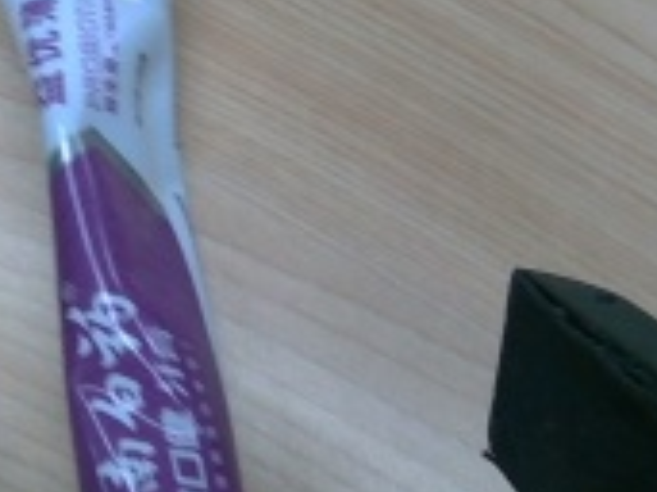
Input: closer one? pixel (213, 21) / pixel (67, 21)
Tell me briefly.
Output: Looking at pixel (213, 21) and pixel (67, 21), what sits nearer the lens is pixel (67, 21).
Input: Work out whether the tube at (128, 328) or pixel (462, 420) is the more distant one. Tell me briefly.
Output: Looking at the tube at (128, 328) and pixel (462, 420), the one further back is pixel (462, 420).
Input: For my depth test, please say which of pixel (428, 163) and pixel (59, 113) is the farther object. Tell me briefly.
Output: Of pixel (428, 163) and pixel (59, 113), the camera is farther from pixel (428, 163).
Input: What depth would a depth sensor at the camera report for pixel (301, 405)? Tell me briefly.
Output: In this image, the depth of pixel (301, 405) is roughly 0.177 m.
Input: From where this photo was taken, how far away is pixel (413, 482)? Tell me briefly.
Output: Pixel (413, 482) lies at roughly 0.177 m from the camera.
